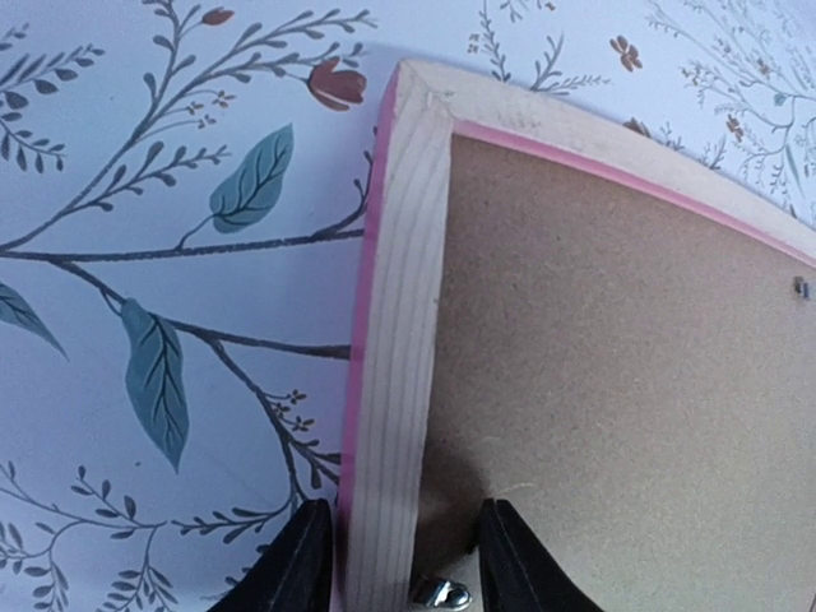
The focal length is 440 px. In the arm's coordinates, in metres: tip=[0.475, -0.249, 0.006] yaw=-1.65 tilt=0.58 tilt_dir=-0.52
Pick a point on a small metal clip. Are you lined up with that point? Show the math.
Small metal clip: pixel (437, 593)
Going straight down, the gripper lands at: (405, 520)
Offset right in the image ≈ 0.010 m
Offset up in the image ≈ -0.025 m
Image right, in the arm's axes = (cos(yaw), sin(yaw)) = (cos(-1.65), sin(-1.65)) = (-0.079, -0.997)
Image up, in the arm's axes = (-sin(yaw), cos(yaw)) = (0.997, -0.079)
Move = offset right × image right + offset up × image up = 0.010 × (-0.079, -0.997) + (-0.025) × (0.997, -0.079) = (-0.026, -0.008) m
New position = tip + move = (0.475, -0.249) + (-0.026, -0.008) = (0.449, -0.257) m
Length of the move = √((-0.026)² + (-0.008)²) = 0.027 m
Lined up (within 0.02 m)? 0.027 ≥ 0.02, so no
